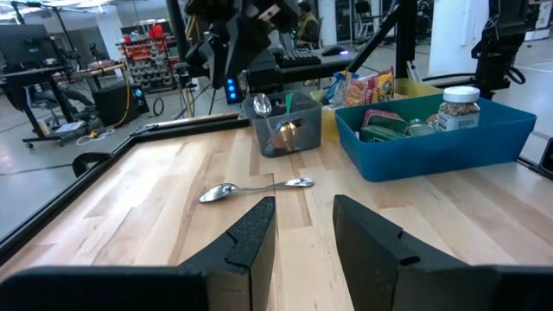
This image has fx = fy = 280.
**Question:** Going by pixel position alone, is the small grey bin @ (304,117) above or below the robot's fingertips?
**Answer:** The small grey bin @ (304,117) appears above the robot's fingertips in the photo.

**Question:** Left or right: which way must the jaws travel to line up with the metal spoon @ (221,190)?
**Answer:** Left, as far as I can tell.

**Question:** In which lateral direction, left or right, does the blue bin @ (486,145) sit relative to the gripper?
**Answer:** I'd say right.

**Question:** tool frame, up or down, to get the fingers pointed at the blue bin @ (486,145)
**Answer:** For pointing at the blue bin @ (486,145), the required vertical shift in the gripper's own frame is down.

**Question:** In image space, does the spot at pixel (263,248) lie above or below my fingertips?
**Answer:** In the picture, the spot at pixel (263,248) is below the fingertips.

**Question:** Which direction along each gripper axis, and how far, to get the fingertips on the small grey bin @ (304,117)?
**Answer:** It's 36 mm to the right, 50 mm down and 421 mm forward.

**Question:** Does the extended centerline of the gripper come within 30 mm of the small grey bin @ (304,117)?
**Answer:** no

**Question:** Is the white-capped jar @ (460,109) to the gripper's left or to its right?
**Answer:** I'd say right.

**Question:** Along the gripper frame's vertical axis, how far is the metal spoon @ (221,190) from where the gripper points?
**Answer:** The gripper's vertical error to the metal spoon @ (221,190), expressed in its own frame, is 143 mm down.

